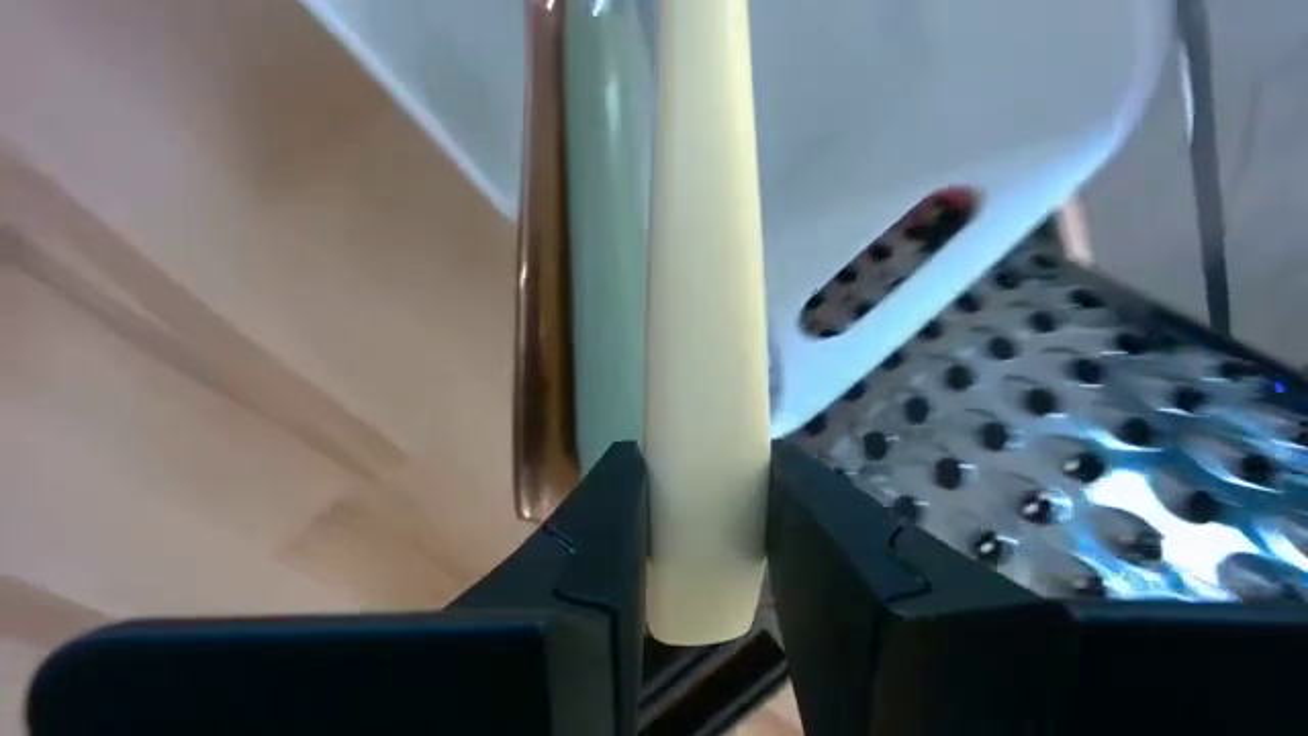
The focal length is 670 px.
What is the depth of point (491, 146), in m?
0.190
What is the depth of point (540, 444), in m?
0.143
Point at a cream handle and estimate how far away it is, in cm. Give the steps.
Location: (706, 324)
Edge pixels: (646, 323), (765, 323)
Size in the image = 765 − 646 = 119 px
Physical size ≈ 1.8 cm
Distance = focal length × physical size / size in the image = 670 × 1.8 / 119 = 10.1 cm
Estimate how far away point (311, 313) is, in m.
0.193
